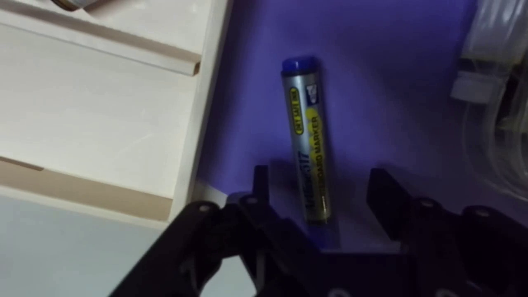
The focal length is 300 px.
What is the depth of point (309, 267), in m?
0.080
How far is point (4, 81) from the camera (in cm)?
16.4
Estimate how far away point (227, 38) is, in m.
0.157
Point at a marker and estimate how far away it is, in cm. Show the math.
Pixel: (307, 132)
Opposite edges: (299, 57), (314, 223)
Size in the image = sqrt((314 - 299)**2 + (223 - 57)**2) = 167 px
Physical size ~ 9.2 cm
Distance = focal length * physical size / size in the image = 300 * 9.2 / 167 = 16.5 cm
